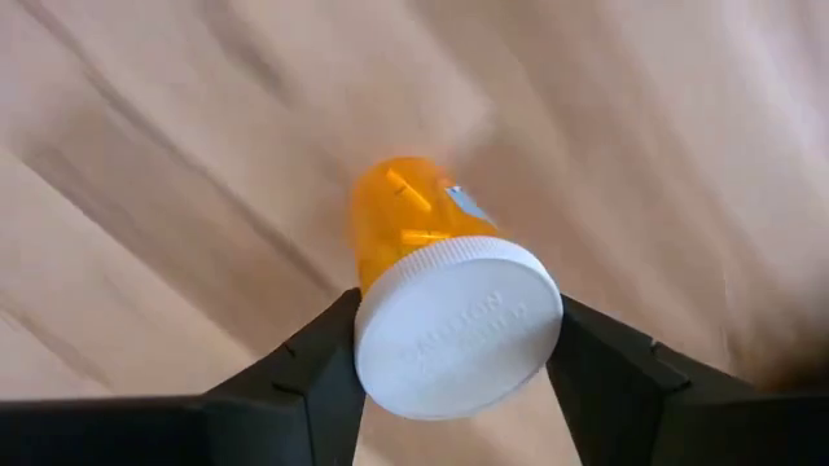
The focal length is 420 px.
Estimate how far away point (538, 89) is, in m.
0.152
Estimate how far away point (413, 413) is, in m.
0.094
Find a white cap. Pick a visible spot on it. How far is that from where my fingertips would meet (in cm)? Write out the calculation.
Where the fingertips would meet: at (464, 306), depth ≈ 10.9 cm
White cap: at (459, 322), depth ≈ 8.6 cm
Forward = object depth - fingertip depth = 8.6 - 10.9 = -2.3 cm
Right of the fingertips ≈ -0.3 cm
Down from the fingertips ≈ 0.0 cm
Distance = √(forward² + right² + down²) = √((-2.3)² + (-0.3)² + 0.0²) = 2.3 cm
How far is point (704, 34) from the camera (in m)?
0.152
